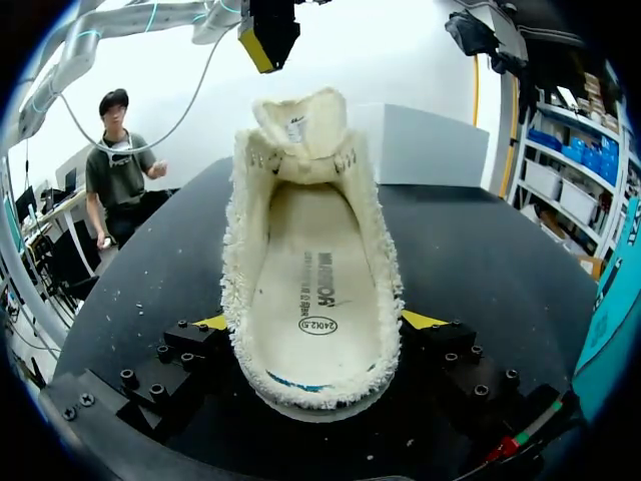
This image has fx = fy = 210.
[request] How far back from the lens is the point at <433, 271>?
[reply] 160 mm
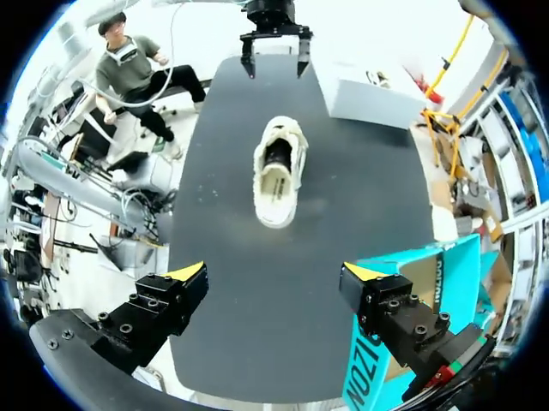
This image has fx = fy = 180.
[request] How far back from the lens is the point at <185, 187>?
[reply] 396 mm
